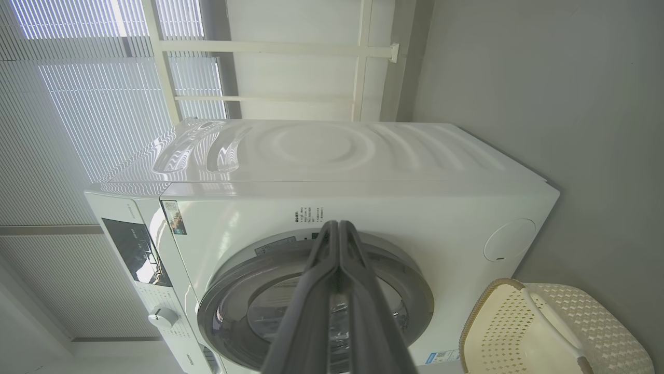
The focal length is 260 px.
Work out how far the point at column 465, row 201 is from the camera's viewpoint. Report lengths in cm. Answer: About 42.9 cm
Work out how far the point at column 500, row 159 is from the camera's viewpoint. Report lengths in cm. Answer: About 57.0 cm
Work out how far the point at column 537, row 67 is from the camera's viewpoint. Report lengths in cm. Answer: About 52.5 cm
Work out how far the point at column 315, row 43 is from the camera's viewpoint. Report lengths in cm. Answer: About 110.5 cm
Work out how far the point at column 377, row 39 is from the camera's viewpoint. Report lengths in cm. Answer: About 115.4 cm
